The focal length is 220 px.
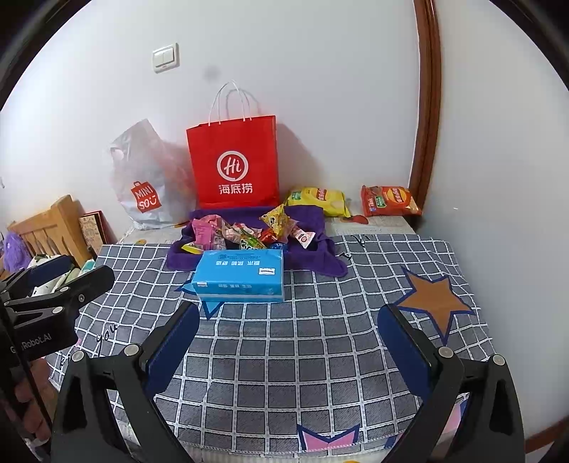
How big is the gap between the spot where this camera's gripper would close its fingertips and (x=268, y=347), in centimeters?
21.0

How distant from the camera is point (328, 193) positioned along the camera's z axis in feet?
2.091

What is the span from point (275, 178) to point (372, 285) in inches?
13.81

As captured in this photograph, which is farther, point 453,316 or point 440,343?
point 453,316

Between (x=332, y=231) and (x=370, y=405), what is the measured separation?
412 mm

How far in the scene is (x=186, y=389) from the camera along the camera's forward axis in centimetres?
23.6

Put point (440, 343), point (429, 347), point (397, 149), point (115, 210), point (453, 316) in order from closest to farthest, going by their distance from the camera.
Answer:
point (429, 347) < point (440, 343) < point (453, 316) < point (397, 149) < point (115, 210)

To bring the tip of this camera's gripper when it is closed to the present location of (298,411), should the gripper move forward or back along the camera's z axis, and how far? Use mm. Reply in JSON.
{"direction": "forward", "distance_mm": 92}

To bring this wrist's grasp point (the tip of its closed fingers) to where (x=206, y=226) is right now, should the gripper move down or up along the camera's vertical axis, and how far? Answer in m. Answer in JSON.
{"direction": "up", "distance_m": 0.071}

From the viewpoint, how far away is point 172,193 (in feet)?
1.765

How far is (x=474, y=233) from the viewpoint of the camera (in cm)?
41.1

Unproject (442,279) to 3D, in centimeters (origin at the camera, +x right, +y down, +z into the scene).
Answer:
(33.6, 8.1, 39.2)

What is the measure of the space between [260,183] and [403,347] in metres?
0.535

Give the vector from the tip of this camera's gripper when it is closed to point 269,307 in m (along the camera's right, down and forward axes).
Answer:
(-0.035, 0.075, 0.236)

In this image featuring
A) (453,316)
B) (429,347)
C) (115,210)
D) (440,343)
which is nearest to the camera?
(429,347)

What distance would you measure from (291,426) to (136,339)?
0.284m

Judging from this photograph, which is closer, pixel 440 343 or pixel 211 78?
pixel 440 343

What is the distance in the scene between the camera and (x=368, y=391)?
0.764 feet

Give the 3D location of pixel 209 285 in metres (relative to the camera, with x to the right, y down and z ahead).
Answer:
(-0.131, 0.072, 0.347)

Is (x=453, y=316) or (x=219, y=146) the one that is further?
(x=219, y=146)

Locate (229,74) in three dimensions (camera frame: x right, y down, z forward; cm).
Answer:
(-16.5, -46.9, 46.8)

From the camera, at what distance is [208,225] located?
1.523ft

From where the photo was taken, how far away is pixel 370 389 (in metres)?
0.234

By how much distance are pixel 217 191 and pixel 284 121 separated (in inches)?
10.90

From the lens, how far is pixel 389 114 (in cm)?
54.5

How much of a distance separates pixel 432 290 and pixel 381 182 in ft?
1.426

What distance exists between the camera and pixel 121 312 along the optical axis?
1.080 feet
